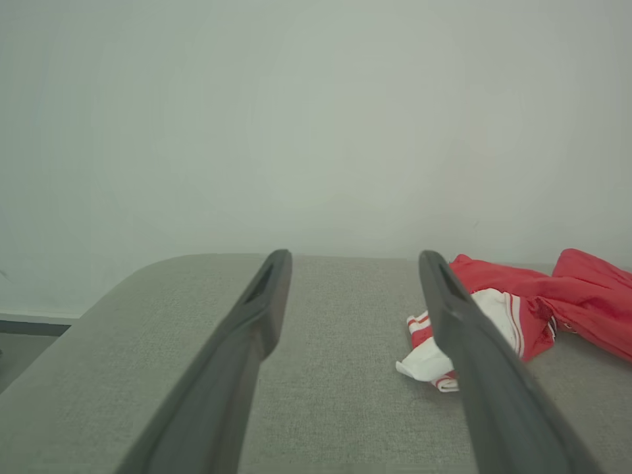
pixel [216, 288] depth value:
41.5 cm
depth at pixel [498, 299]:
29.8 cm
depth reading for pixel [454, 52]:
50.2 cm
foreground pick, pixel [590, 435] vs pixel [176, 201]:
pixel [590, 435]
pixel [104, 84] range from camera:
57.1 cm
lens-to-pixel [562, 232] distance:
61.1 cm
